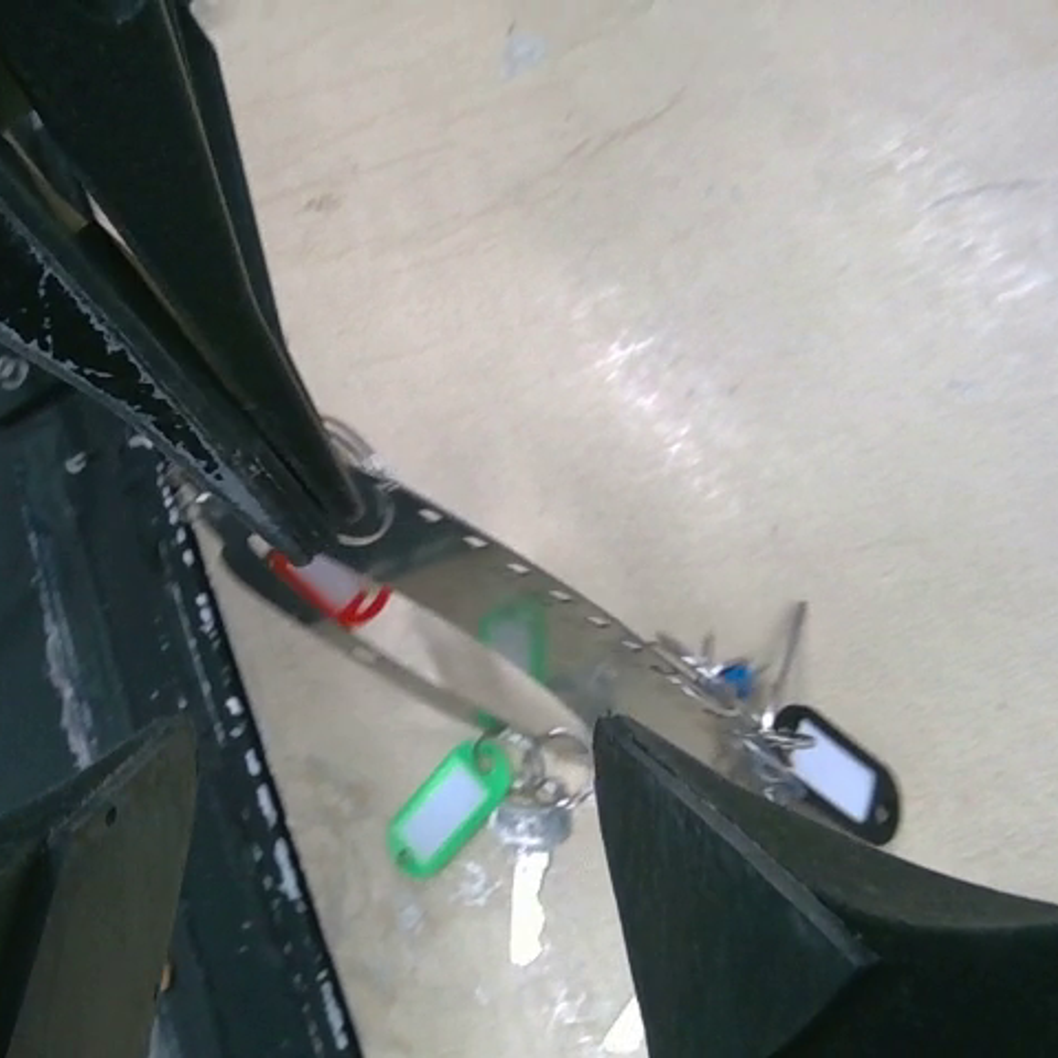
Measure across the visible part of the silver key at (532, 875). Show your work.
Physical span ≈ 4.4 cm
Edge pixels: (532, 803), (532, 962)
Span in the image = 962 − 803 = 159 px
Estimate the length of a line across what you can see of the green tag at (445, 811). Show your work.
Physical span ≈ 4.7 cm
Edge pixels: (400, 864), (499, 749)
Span in the image = √((499 − 400)² + (864 − 749)²) = 152 px
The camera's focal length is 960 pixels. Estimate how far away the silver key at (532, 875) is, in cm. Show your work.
Depth = focal length × physical span / span in the image = 960 × 4.4 / 159 = 26.6 cm
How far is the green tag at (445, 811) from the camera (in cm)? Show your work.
Depth = focal length × physical span / span in the image = 960 × 4.7 / 152 = 29.7 cm
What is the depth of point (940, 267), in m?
0.268
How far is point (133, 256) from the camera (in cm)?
10.4
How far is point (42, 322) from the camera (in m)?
0.101
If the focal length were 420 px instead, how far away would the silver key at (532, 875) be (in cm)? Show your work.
Depth = focal length × physical span / span in the image = 420 × 4.4 / 159 = 11.6 cm
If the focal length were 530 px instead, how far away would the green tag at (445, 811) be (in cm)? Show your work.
Depth = focal length × physical span / span in the image = 530 × 4.7 / 152 = 16.4 cm
